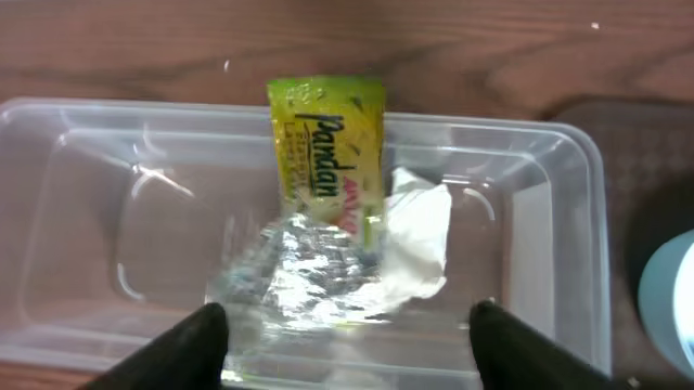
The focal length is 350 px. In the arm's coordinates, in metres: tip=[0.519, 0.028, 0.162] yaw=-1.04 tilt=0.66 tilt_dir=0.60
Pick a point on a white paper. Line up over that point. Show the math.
White paper: pixel (418, 234)
Where the gripper would land: (360, 286)
Error right in the image ≈ 0.040 m
Error up in the image ≈ 0.036 m
Image right, in the arm's axes = (cos(yaw), sin(yaw)) = (cos(-1.04), sin(-1.04)) = (0.506, -0.862)
Image up, in the arm's axes = (-sin(yaw), cos(yaw)) = (0.862, 0.506)
Move = error right · image right + error up · image up = 0.040 · (0.506, -0.862) + 0.036 · (0.862, 0.506) = (0.051, -0.016) m
Target = tip + move = (0.519, 0.028) + (0.051, -0.016) = (0.570, 0.012) m
Length of the move = √(0.051² + (-0.016)²) = 0.053 m
Already lined up (within 0.02 m)? 0.053 ≥ 0.02, so no
